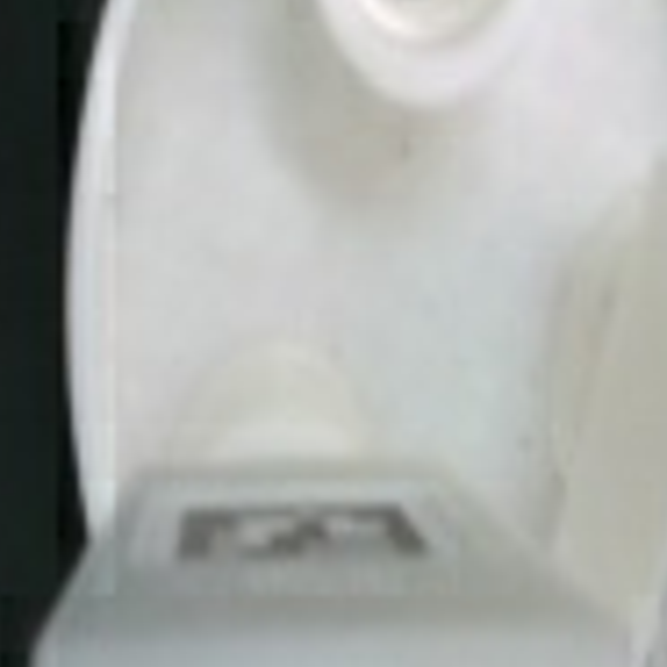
Guess how far the spot at pixel (147, 161) is from the lens.
=> about 159 mm
Estimate the distance from the camera to the spot at pixel (3, 297).
=> about 166 mm
Could you estimate how far the spot at pixel (268, 89) is from the camera?
=> about 158 mm
Give me the range from the camera to the spot at pixel (161, 254).
=> about 160 mm
